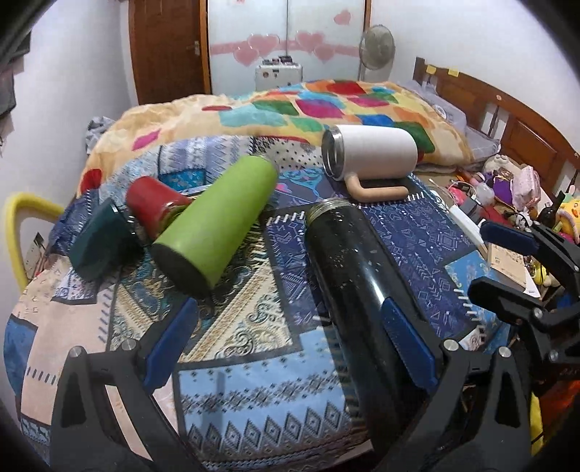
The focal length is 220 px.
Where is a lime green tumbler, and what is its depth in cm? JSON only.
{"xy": [194, 251], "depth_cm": 15.5}
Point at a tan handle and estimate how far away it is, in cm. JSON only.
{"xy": [381, 194], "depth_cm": 28.2}
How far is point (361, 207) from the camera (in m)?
0.285
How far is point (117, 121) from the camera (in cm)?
55.0
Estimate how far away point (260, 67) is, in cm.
135.4
